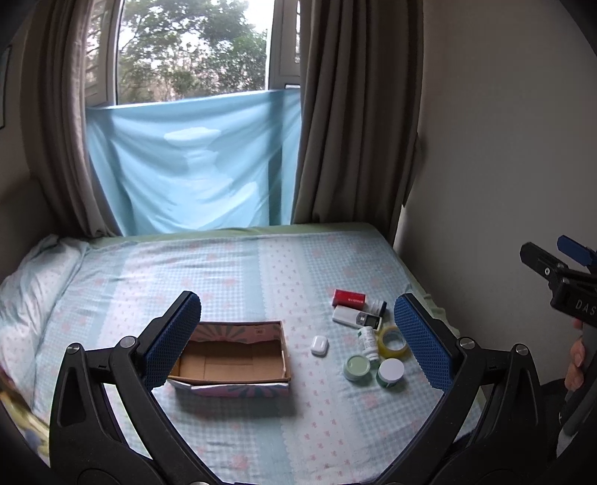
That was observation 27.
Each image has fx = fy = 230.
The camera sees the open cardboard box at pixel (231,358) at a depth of 56.7 cm.
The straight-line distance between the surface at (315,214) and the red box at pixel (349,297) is 61.0 cm.
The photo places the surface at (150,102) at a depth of 81.3 cm.
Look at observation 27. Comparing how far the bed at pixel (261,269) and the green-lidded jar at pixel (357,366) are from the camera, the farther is the bed.
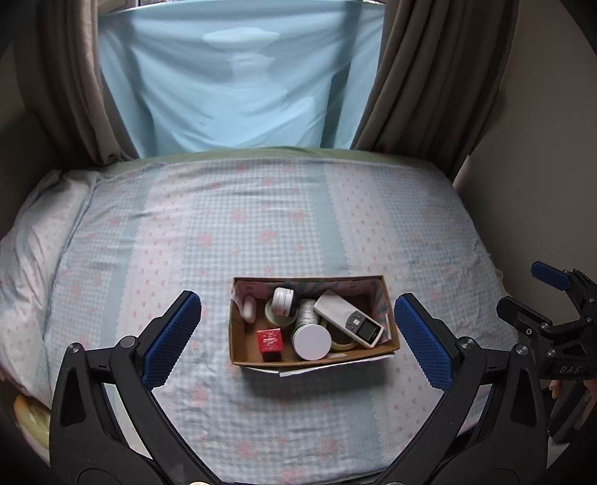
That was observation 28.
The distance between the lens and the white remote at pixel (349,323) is 44.9 cm.
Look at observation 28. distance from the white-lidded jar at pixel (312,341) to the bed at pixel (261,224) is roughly 39.1 cm
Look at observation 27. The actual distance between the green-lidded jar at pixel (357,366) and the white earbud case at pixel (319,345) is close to 14.2 cm.
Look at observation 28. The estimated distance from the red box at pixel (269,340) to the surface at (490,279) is 80.6 cm.
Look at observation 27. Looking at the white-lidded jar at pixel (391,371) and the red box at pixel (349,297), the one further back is the red box.
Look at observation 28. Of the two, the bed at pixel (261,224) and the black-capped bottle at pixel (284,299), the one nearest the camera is the black-capped bottle.
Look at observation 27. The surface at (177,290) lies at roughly 81.6 cm from the camera.
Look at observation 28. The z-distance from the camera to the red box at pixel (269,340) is 37.1 cm.
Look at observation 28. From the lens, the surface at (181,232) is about 61.0 cm away.
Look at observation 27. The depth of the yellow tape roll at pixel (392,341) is 62.5 cm.
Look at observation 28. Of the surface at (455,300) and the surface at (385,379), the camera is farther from the surface at (455,300).
